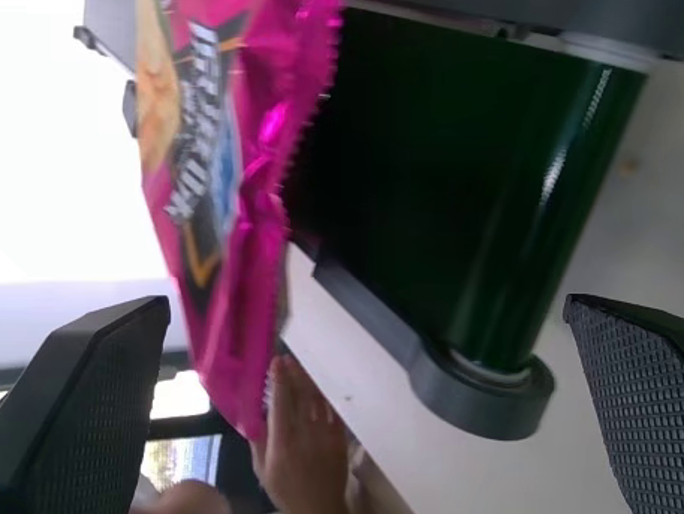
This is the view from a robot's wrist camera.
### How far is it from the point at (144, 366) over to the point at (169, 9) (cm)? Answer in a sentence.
From the point at (144, 366) to the point at (169, 9) it is 15.3 cm.

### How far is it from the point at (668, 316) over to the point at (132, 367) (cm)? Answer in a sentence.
From the point at (668, 316) to the point at (132, 367) it is 7.8 cm.

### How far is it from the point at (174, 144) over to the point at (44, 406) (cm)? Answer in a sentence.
From the point at (174, 144) to the point at (44, 406) it is 15.1 cm.

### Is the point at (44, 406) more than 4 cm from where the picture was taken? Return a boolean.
True

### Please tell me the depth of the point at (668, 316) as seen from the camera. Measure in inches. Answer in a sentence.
The point at (668, 316) sits 3.4 in from the camera.

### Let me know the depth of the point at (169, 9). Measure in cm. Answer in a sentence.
The point at (169, 9) sits 19.9 cm from the camera.

